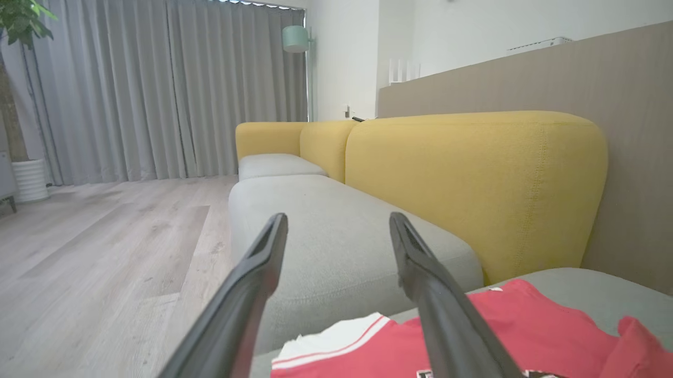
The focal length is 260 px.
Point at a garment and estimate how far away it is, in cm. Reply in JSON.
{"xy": [554, 342], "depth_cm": 29.7}
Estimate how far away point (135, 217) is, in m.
1.78
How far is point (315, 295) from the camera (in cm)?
47.4
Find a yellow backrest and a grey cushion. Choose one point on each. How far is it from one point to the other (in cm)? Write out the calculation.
Yellow backrest: pixel (496, 174), depth ≈ 64.0 cm
Grey cushion: pixel (337, 285), depth ≈ 49.6 cm
Gap across the image ≈ 46.2 cm
Depth gap = 64.0 - 49.6 = 14.4 cm
Straight-line distance = √(gap across the image² + depth gap²) = √(46.2² + 14.4²) = 48.4 cm
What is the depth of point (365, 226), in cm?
70.5
